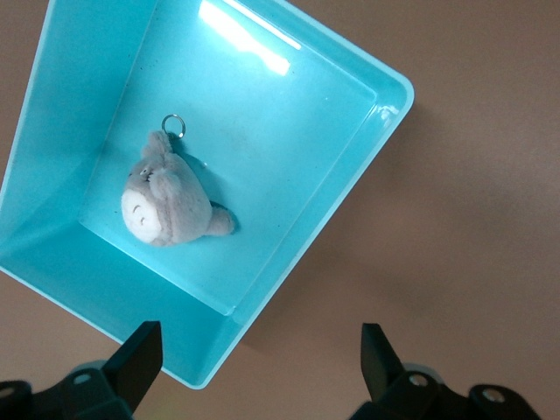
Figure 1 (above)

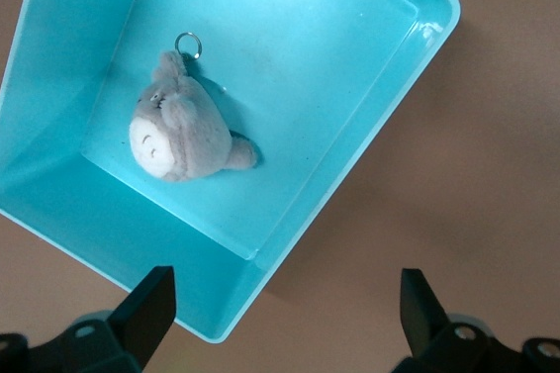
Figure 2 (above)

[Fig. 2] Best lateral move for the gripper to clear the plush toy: right.
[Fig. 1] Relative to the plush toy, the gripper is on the right.
